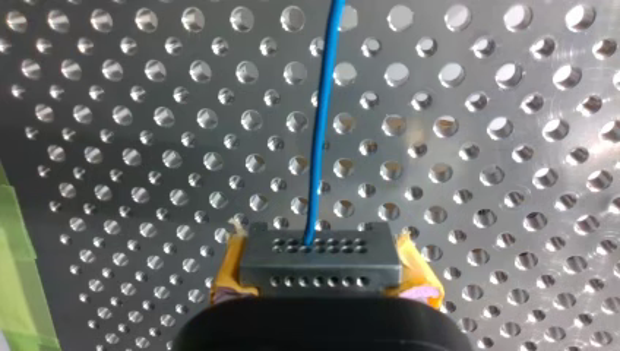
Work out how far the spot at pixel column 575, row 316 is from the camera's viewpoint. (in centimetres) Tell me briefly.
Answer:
Along the camera's viewing axis, the spot at pixel column 575, row 316 is 20.3 cm out.
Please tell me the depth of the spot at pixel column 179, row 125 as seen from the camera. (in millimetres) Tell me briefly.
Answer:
The distance between the lens and the spot at pixel column 179, row 125 is 195 mm.
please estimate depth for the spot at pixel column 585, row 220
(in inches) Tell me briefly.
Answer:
The spot at pixel column 585, row 220 appears at a camera distance of 7.2 in.
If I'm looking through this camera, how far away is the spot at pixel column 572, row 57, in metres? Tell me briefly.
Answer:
Measured from the camera, the spot at pixel column 572, row 57 is 0.156 m away.
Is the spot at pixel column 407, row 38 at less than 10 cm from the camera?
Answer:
no
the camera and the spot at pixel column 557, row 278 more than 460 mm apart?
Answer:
no
